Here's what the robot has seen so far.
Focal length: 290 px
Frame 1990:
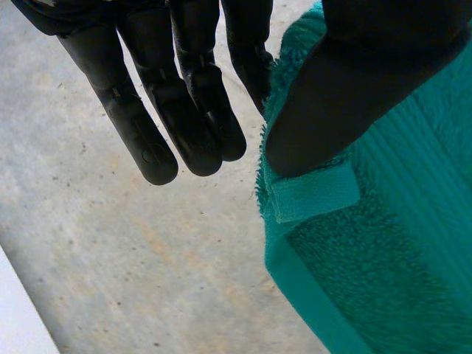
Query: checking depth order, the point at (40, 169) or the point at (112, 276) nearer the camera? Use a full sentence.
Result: Checking the point at (40, 169) against the point at (112, 276), the one with less depth is the point at (112, 276).
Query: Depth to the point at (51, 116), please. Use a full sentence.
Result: Judging by eye, the point at (51, 116) is 652 mm from the camera.
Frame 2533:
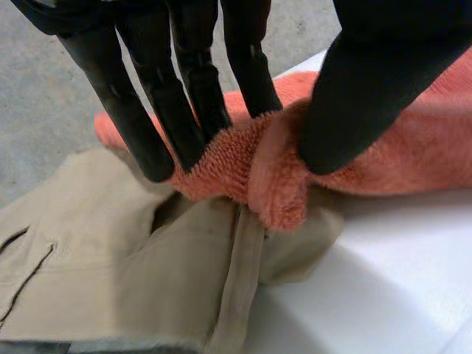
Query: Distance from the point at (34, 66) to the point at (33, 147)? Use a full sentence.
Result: Measured in 3D, the distance from the point at (33, 147) to the point at (34, 66) is 130 mm.
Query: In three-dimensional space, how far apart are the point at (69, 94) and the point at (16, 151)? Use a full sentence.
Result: The straight-line distance between the point at (69, 94) and the point at (16, 151) is 124 mm.
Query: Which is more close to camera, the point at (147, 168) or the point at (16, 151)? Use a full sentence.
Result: When the point at (147, 168) and the point at (16, 151) are compared by distance to the camera, the closer is the point at (147, 168).
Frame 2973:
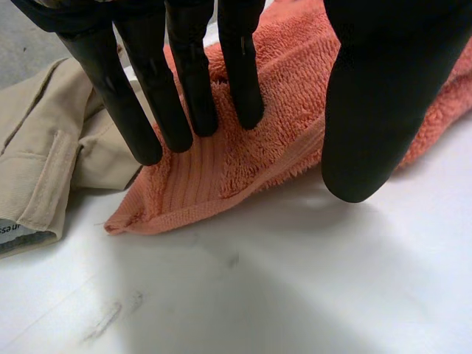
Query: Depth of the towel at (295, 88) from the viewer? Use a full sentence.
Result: Seen from the camera, the towel at (295, 88) lies at a depth of 131 mm.
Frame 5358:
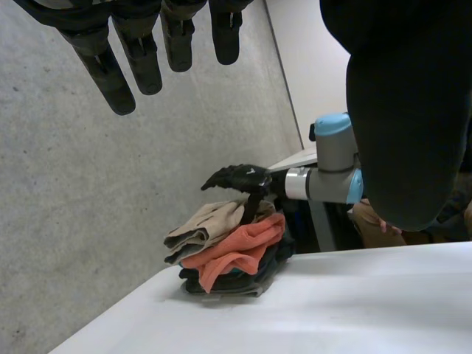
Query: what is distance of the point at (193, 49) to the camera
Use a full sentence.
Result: The estimated depth of the point at (193, 49) from the camera is 1403 mm.
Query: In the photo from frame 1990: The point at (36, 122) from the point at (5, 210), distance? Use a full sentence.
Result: A straight line from the point at (36, 122) to the point at (5, 210) would be 204 mm long.
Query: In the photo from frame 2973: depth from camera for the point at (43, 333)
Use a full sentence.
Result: Measured from the camera, the point at (43, 333) is 118 mm away.
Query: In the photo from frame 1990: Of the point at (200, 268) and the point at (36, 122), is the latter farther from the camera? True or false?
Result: True.
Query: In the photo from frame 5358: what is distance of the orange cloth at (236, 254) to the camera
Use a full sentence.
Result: The photo places the orange cloth at (236, 254) at a depth of 549 mm.
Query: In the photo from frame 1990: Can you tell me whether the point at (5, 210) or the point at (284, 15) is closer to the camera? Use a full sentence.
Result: Comparing the point at (5, 210) with the point at (284, 15), the nearer to the camera is the point at (5, 210).
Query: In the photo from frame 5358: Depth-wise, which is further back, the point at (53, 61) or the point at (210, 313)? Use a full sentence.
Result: Measured from the camera, the farther of the point at (53, 61) and the point at (210, 313) is the point at (53, 61).
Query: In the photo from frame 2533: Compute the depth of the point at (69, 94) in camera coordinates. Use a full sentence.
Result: The point at (69, 94) has a depth from the camera of 487 mm.
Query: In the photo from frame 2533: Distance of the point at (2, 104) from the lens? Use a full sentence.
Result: The z-distance from the camera to the point at (2, 104) is 449 mm.
